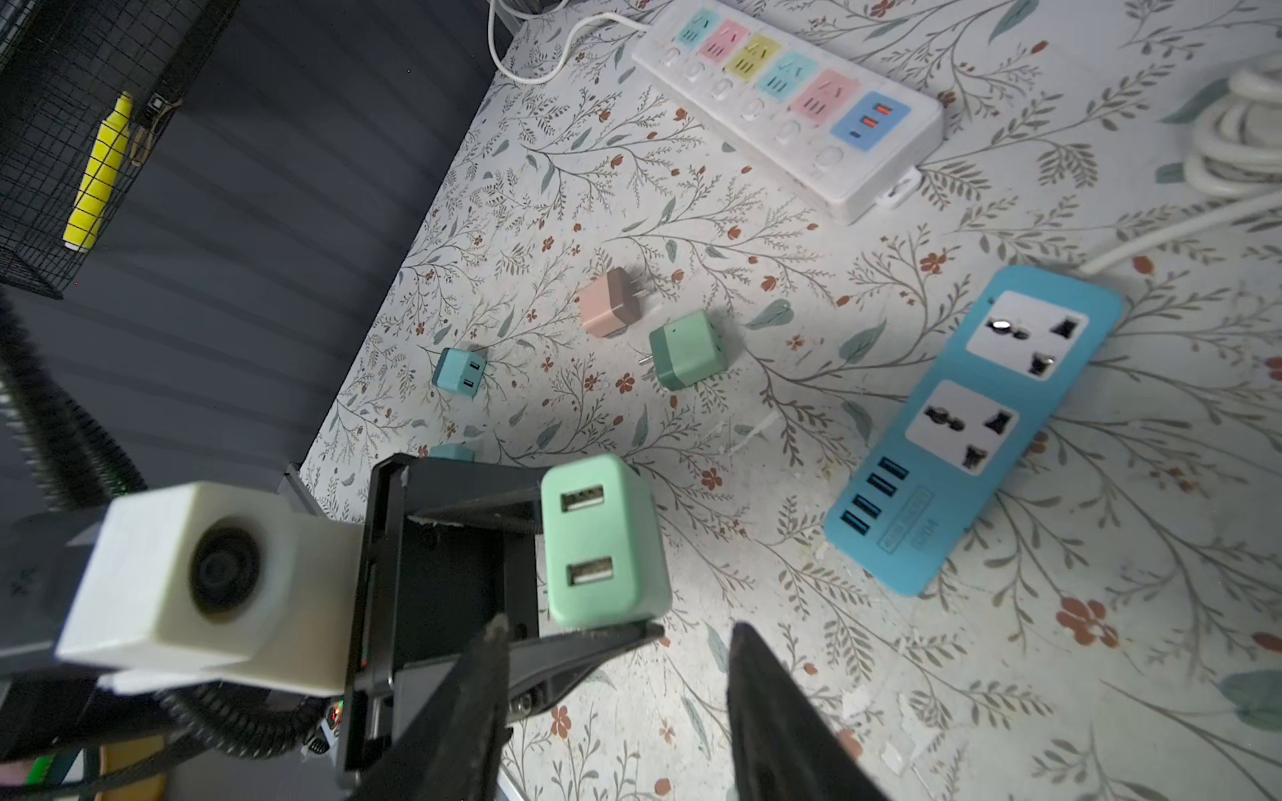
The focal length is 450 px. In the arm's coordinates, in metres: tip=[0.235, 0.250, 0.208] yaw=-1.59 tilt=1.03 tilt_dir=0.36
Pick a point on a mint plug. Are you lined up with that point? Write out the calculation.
Mint plug: pixel (601, 541)
Where the gripper would land if it went straight down: (803, 628)
Offset right in the image ≈ -0.015 m
Offset up in the image ≈ 0.024 m
Image right, in the arm's axes = (cos(yaw), sin(yaw)) = (cos(-1.59), sin(-1.59)) = (-0.019, -1.000)
Image up, in the arm's axes = (-sin(yaw), cos(yaw)) = (1.000, -0.019)
Move = offset right × image right + offset up × image up = -0.015 × (-0.019, -1.000) + 0.024 × (1.000, -0.019) = (0.024, 0.015) m
Goal = tip + move = (0.235, 0.250) + (0.024, 0.015) = (0.259, 0.265) m
Distance to move = √(0.024² + 0.015²) = 0.028 m
Lined up (within 0.02 m)? 0.028 ≥ 0.02, so no
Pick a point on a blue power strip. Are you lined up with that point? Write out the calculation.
Blue power strip: pixel (971, 429)
Where the gripper would land if it went straight down: (803, 628)
Offset right in the image ≈ 0.097 m
Offset up in the image ≈ 0.078 m
Image right, in the arm's axes = (cos(yaw), sin(yaw)) = (cos(-1.59), sin(-1.59)) = (-0.019, -1.000)
Image up, in the arm's axes = (-sin(yaw), cos(yaw)) = (1.000, -0.019)
Move = offset right × image right + offset up × image up = 0.097 × (-0.019, -1.000) + 0.078 × (1.000, -0.019) = (0.076, -0.098) m
Goal = tip + move = (0.235, 0.250) + (0.076, -0.098) = (0.311, 0.152) m
Distance to move = √(0.076² + (-0.098)²) = 0.124 m
Lined up (within 0.02 m)? 0.124 ≥ 0.02, so no
